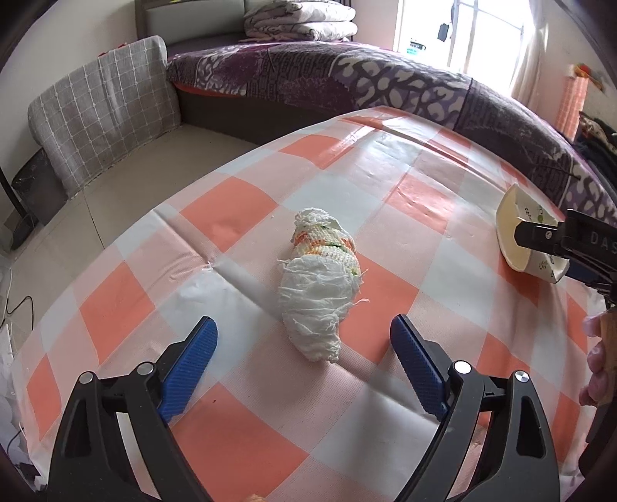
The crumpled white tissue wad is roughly 3.6 cm across.
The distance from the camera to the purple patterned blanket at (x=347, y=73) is 38.9 cm.
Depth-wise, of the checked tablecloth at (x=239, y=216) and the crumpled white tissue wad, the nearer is the crumpled white tissue wad.
